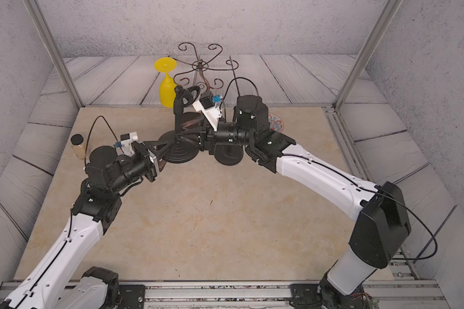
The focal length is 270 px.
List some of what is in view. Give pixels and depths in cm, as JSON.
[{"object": "black round stand base", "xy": [231, 154], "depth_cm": 106.4}, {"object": "spice jar black lid", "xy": [77, 139], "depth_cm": 99.2}, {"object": "scrolled wire holder", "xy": [203, 67], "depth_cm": 92.1}, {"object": "aluminium front rail", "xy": [125, 301], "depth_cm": 73.9}]
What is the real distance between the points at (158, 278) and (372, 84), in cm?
101.4
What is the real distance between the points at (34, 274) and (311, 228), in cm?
77.7
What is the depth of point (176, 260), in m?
0.818
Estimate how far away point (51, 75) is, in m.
1.047
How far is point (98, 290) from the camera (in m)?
0.609
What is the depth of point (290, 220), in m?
0.897
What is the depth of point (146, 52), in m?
1.072
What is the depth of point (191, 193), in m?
0.962
